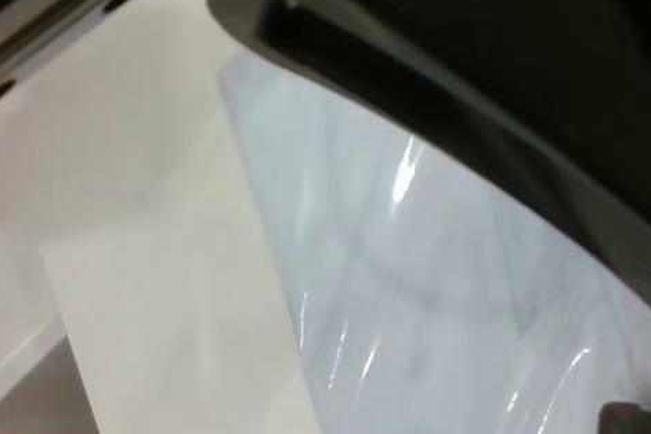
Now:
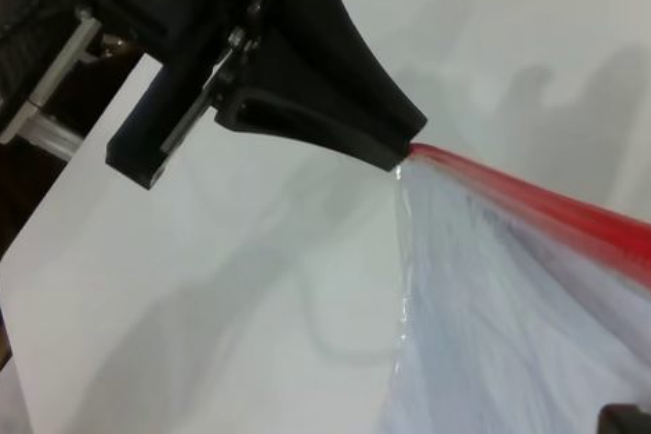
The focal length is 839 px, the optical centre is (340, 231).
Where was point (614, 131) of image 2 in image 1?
out of view
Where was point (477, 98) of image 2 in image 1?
out of view
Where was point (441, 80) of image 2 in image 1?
out of view
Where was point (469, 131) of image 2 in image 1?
out of view
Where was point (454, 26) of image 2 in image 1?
out of view
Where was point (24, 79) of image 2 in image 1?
out of view
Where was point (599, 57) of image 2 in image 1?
out of view
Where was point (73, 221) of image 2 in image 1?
out of view
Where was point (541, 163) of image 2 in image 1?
out of view
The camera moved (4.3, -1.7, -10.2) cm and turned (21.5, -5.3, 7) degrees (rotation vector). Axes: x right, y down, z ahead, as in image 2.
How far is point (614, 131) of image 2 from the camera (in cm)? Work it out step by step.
In image 1: out of view, so can't triangulate
Estimated depth ~ 39.2 cm
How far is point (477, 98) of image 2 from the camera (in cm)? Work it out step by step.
In image 1: out of view, so can't triangulate
Estimated depth ~ 46.7 cm
